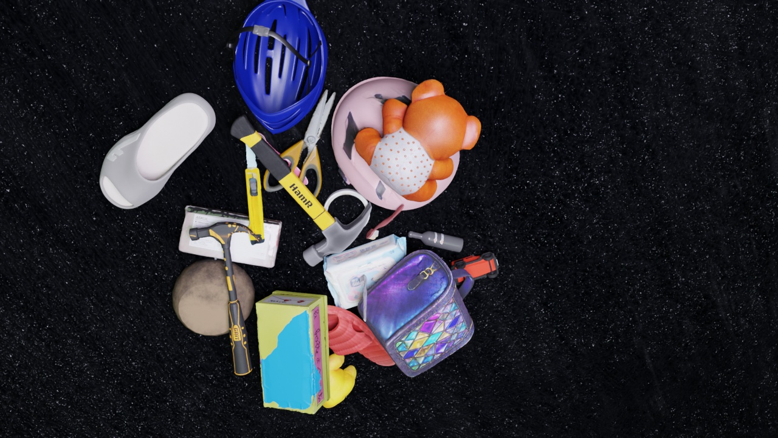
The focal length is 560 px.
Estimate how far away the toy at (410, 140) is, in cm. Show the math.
Edges: (454, 98), (383, 182)
Actual size ~ 17.4 cm
Size in the image = sqrt((454 - 383)**2 + (182 - 98)**2) = 110 px
Distance from the camera = focal length * actual size / size in the image = 560 * 17.4 / 110 = 88.6 cm
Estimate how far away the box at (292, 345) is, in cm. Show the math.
Edges: (290, 291), (295, 411)
Actual size ~ 23.4 cm
Size in the image = sqrt((295 - 290)**2 + (411 - 291)**2) = 120 px
Distance from the camera = focal length * actual size / size in the image = 560 * 23.4 / 120 = 109.2 cm
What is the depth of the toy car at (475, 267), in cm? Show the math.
Edges: (452, 268), (497, 259)
Actual size ~ 9.5 cm
Size in the image = sqrt((497 - 452)**2 + (268 - 259)**2) = 46 px
Distance from the camera = focal length * actual size / size in the image = 560 * 9.5 / 46 = 115.7 cm
